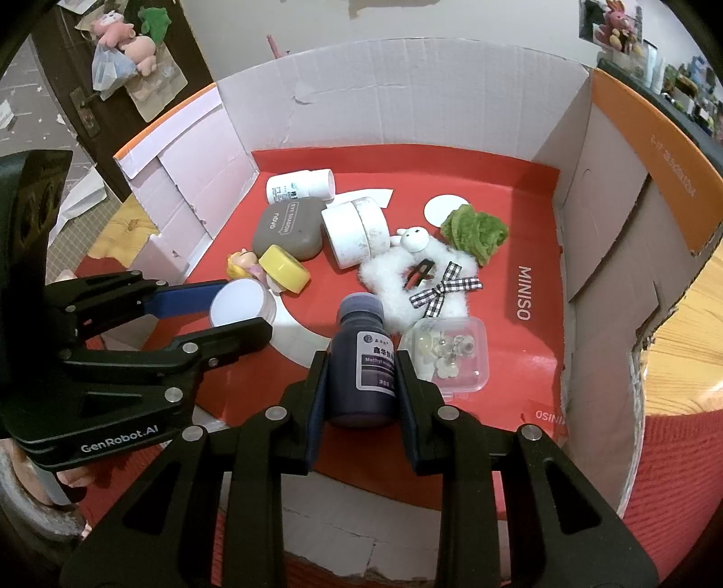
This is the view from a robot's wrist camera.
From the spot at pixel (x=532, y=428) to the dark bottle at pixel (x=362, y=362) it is 64 mm.
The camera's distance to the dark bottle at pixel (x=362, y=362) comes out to 100 mm.
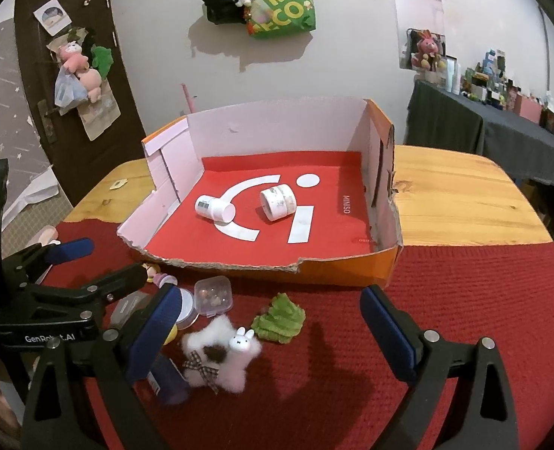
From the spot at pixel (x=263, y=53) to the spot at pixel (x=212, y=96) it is 422 mm.
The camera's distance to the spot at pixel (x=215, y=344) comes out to 156 mm.
